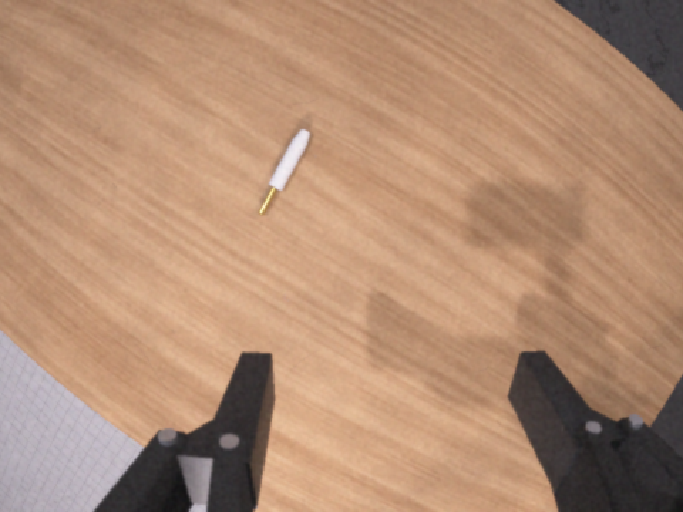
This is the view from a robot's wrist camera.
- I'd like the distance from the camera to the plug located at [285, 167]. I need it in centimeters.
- Roughly 24.1 cm from the viewpoint.
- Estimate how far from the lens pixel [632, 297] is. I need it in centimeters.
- Close to 25.2 cm.
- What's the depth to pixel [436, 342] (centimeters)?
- Approximately 25.7 cm.
